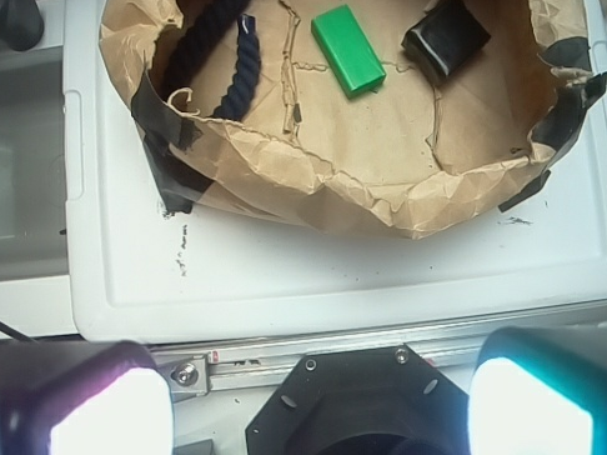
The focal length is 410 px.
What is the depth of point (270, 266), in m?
0.287
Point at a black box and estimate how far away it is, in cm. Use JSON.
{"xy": [445, 36], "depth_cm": 27.6}
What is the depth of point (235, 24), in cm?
30.0
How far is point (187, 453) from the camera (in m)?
0.272
